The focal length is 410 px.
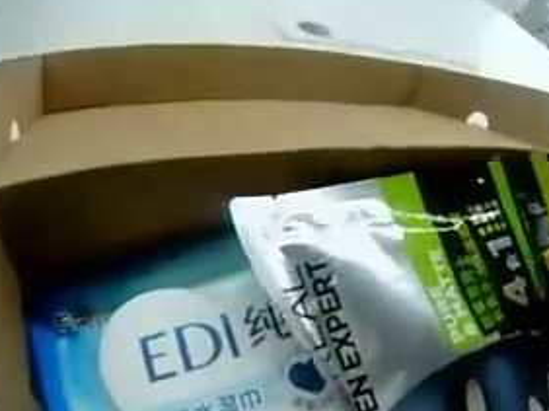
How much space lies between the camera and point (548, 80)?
0.599 m

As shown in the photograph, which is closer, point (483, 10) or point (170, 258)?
point (170, 258)

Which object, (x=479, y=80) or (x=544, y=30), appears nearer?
(x=479, y=80)

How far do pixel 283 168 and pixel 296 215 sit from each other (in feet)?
0.060

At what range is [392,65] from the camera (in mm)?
320

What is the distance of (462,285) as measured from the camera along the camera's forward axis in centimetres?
14.9

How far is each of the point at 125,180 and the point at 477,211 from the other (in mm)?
144

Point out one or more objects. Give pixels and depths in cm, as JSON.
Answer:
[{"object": "wet wipes pack", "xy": [160, 392], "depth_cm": 13.2}, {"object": "pouch", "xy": [403, 298], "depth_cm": 13.9}]

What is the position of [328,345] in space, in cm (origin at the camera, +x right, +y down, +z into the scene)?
(1.7, 4.6, 13.0)

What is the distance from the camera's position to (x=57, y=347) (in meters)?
0.137

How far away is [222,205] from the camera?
0.155 metres

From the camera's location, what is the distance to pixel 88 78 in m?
0.242

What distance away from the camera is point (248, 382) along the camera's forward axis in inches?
5.37

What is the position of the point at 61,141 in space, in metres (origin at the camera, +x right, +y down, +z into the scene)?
(-0.094, -0.030, 0.162)

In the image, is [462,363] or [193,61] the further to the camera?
[193,61]

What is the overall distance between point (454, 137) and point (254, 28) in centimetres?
29.5

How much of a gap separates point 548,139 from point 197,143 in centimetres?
21.1

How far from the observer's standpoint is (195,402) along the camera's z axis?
131 mm
